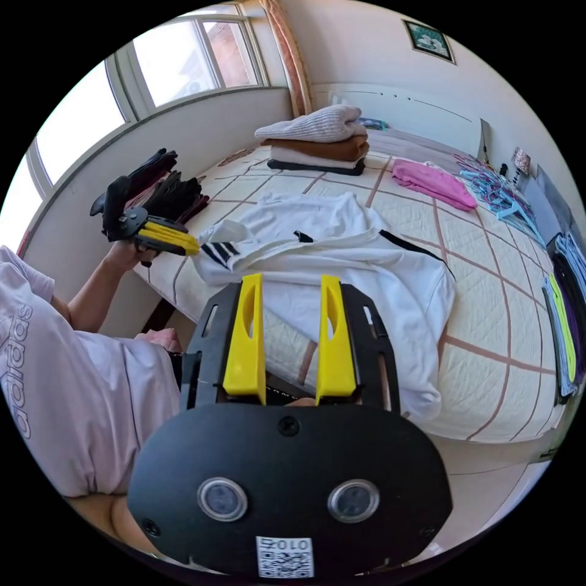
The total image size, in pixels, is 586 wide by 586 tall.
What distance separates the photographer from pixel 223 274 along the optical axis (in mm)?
311

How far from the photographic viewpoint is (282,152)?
1.749 ft

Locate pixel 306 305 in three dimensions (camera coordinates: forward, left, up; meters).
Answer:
(0.283, -0.022, -0.010)

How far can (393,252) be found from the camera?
265mm

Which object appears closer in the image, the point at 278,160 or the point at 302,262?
the point at 302,262

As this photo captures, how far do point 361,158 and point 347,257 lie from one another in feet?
1.78

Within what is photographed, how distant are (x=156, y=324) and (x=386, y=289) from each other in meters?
1.50

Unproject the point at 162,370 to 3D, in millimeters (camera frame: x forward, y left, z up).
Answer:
(250, 246, -133)

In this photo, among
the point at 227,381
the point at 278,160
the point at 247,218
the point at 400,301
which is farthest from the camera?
the point at 278,160

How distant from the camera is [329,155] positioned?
46.7 centimetres

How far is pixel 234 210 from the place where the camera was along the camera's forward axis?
0.49m

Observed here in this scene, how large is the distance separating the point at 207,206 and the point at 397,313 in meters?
0.71

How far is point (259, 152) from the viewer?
84.1 cm

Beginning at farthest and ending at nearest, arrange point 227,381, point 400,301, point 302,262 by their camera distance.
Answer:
point 302,262 → point 400,301 → point 227,381

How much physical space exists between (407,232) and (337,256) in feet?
0.66

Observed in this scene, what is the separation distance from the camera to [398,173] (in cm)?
41.6

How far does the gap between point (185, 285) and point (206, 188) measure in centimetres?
61.0

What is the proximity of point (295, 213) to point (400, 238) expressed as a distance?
0.861ft

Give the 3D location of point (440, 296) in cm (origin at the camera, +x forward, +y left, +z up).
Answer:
(24.0, -26.6, 0.4)

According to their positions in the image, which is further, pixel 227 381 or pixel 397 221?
pixel 397 221

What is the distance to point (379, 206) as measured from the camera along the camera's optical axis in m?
0.39

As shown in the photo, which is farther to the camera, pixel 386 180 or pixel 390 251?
pixel 386 180

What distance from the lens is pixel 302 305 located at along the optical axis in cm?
28.5
